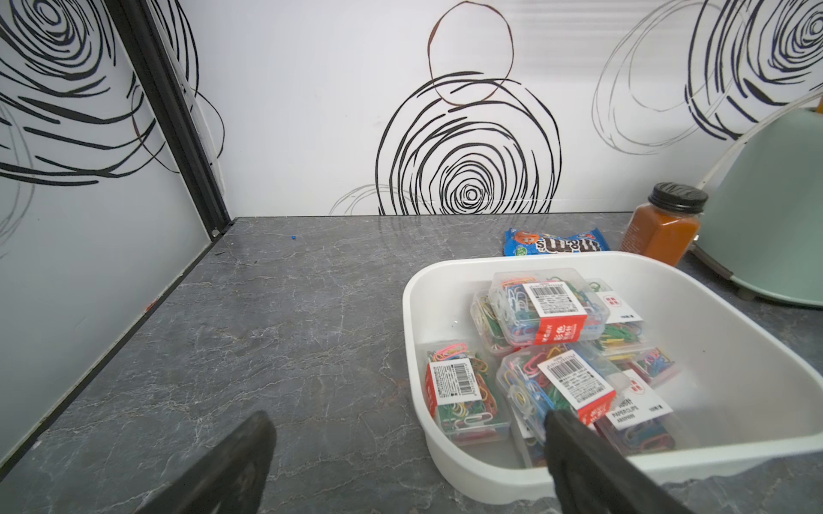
Distance check: which is closer to the gripper's fingertips, the black lid or the white storage box seen at (744, 393)?
The white storage box
If we want the gripper closer to the brown jar, do we nudge it right or left?
Right
Is the white storage box seen at (744, 393) positioned nearer to the camera than the blue candy packet, or farther away from it? Answer with closer or farther.
Closer
Tell me if the blue candy packet is on the right or left side of the gripper as shown in the photo.
Right
If the white storage box seen at (744, 393) were slid to the brown jar, which way would it move in the image, down or up?
Up
